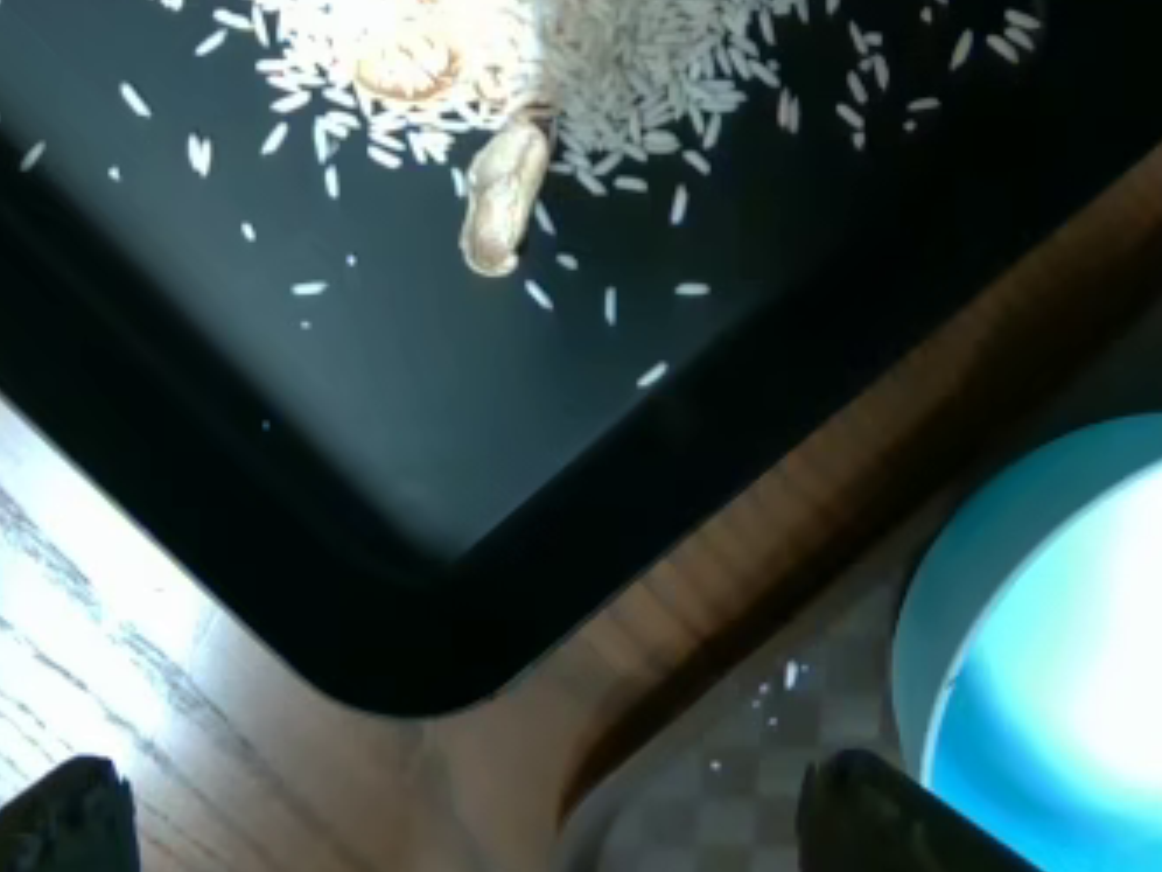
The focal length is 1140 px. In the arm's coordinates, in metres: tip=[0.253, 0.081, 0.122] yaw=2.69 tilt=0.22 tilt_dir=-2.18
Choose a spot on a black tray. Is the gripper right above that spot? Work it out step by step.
Black tray: pixel (407, 474)
Spot straight below the gripper: (433, 423)
Error right in the image ≈ -0.005 m
Error up in the image ≈ -0.011 m
Image right, in the arm's axes = (cos(yaw), sin(yaw)) = (cos(2.69), sin(2.69)) = (-0.900, 0.436)
Image up, in the arm's axes = (-sin(yaw), cos(yaw)) = (-0.436, -0.900)
Move = error right × image right + error up × image up = -0.005 × (-0.900, 0.436) + (-0.011) × (-0.436, -0.900) = (0.009, 0.008) m
Goal = tip + move = (0.253, 0.081) + (0.009, 0.008) = (0.262, 0.089) m
Distance to move = √(0.009² + 0.008²) = 0.012 m
Lined up (within 0.02 m)? 0.012 < 0.02, so yes
